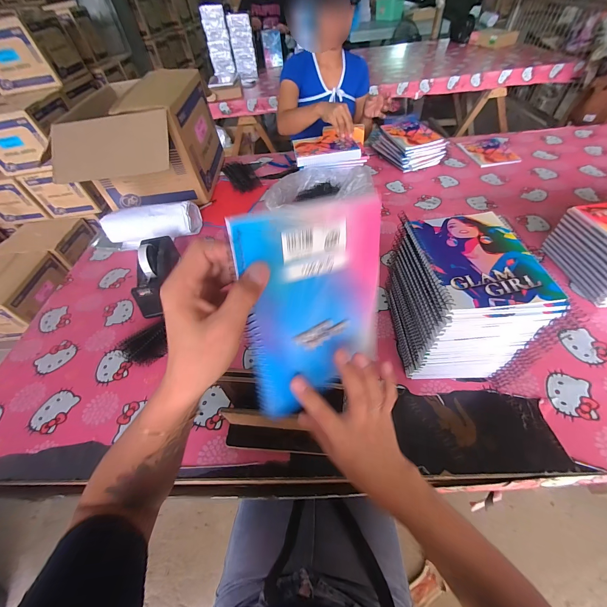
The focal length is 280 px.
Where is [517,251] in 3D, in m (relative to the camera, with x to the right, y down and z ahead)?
(0.318, -0.077, 0.418)

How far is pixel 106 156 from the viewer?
0.877m

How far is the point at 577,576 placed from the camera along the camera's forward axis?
0.999m

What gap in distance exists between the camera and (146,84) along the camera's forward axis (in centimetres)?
88.6

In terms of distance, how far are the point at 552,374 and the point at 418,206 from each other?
595 mm

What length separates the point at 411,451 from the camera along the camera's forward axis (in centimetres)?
46.1

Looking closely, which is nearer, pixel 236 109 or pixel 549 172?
pixel 549 172

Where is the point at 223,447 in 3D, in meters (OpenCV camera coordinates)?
(-0.138, 0.249, 0.486)

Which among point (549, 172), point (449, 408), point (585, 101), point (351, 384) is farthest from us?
point (585, 101)

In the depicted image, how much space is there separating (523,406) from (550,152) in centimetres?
109.9

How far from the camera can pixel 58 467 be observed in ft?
1.605

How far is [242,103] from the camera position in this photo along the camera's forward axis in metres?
2.017

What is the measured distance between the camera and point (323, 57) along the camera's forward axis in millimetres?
1161

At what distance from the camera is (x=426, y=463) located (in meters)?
0.449

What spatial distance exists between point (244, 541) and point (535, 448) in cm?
55.0

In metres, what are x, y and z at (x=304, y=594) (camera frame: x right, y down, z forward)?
(0.001, 0.422, 0.407)

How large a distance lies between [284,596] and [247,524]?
18.3cm

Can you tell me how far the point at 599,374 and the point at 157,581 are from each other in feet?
5.255

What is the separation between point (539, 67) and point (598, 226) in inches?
84.36

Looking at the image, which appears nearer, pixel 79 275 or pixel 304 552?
pixel 304 552

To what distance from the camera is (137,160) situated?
3.066 ft

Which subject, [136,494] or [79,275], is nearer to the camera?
[136,494]

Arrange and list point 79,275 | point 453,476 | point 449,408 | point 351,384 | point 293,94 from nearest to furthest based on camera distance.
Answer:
point 351,384 → point 453,476 → point 449,408 → point 79,275 → point 293,94
